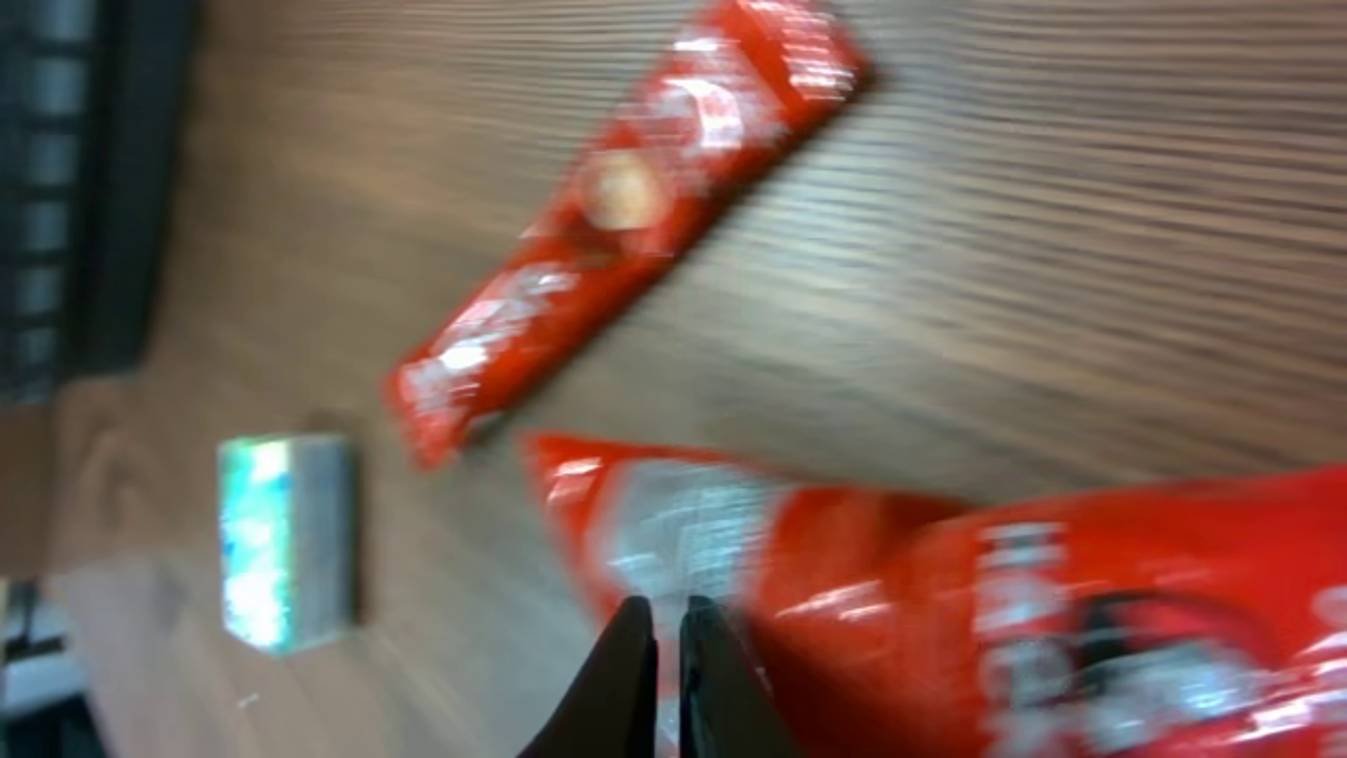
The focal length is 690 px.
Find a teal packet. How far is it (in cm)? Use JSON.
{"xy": [287, 483], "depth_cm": 23.0}
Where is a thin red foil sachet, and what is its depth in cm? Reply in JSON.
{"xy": [760, 72], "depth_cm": 13.2}
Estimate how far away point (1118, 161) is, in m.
0.103
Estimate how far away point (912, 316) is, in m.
0.123
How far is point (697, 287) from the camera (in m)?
0.153
